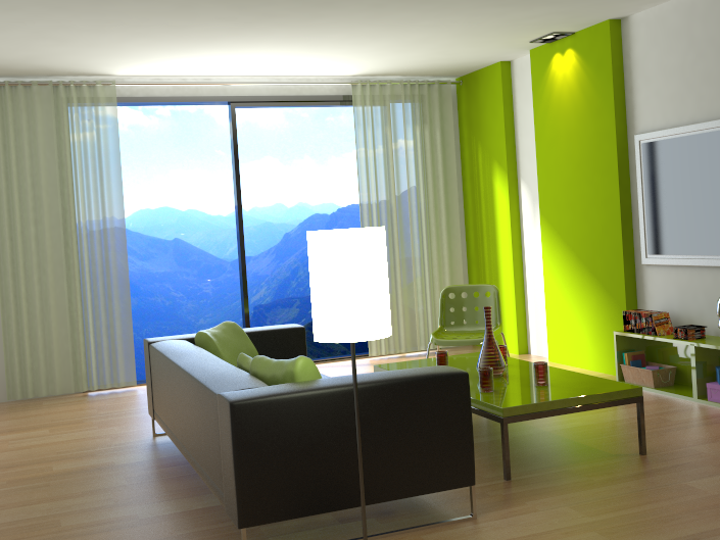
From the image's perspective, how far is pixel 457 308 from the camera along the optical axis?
6795 millimetres

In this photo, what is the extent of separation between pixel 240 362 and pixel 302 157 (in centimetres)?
1028

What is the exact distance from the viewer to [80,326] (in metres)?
7.54

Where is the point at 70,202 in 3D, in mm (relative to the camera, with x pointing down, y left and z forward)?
(-556, 2378, 7487)

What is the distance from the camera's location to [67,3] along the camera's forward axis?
5.20 meters

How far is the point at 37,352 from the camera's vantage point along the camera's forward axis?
7.43 meters

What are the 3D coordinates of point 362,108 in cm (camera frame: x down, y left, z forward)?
(-150, -2, 835)

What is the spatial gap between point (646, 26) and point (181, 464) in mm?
4277

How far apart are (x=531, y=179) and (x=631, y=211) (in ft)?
4.61

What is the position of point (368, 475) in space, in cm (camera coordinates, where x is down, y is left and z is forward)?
(81, -3, 360)

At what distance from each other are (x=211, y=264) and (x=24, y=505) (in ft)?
32.5

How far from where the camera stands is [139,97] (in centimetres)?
778

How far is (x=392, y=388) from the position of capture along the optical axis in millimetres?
3631

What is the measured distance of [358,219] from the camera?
570 inches

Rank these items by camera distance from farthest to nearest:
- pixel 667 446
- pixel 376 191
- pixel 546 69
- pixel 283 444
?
pixel 376 191 > pixel 546 69 > pixel 667 446 > pixel 283 444

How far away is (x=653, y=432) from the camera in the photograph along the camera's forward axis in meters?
5.03

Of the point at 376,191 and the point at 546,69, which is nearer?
the point at 546,69

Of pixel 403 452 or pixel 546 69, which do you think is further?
pixel 546 69

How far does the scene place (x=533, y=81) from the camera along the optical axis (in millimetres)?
7523

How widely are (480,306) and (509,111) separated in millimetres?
2174

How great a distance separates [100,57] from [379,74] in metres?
2.61

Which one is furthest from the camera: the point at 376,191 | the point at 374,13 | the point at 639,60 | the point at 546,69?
the point at 376,191

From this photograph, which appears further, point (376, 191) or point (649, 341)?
point (376, 191)
